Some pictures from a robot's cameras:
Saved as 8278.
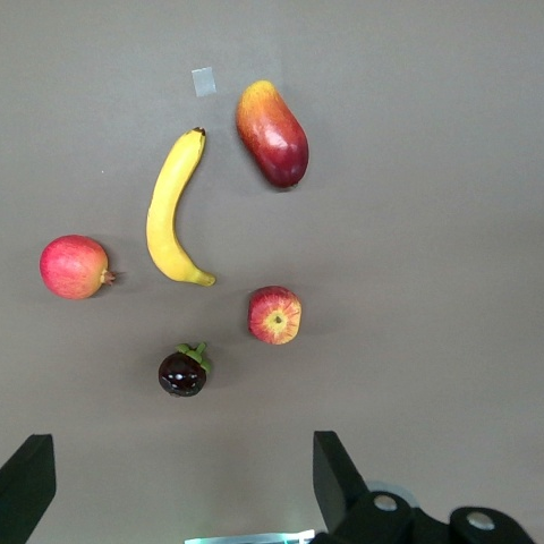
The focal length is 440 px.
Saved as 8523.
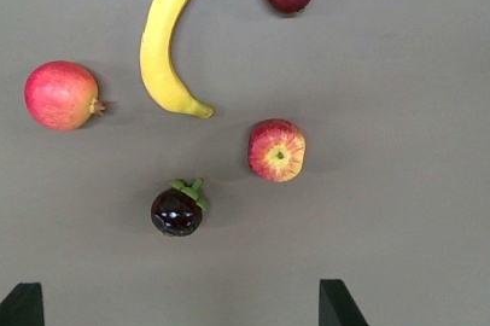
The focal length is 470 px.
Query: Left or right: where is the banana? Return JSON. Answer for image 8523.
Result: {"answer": "left"}
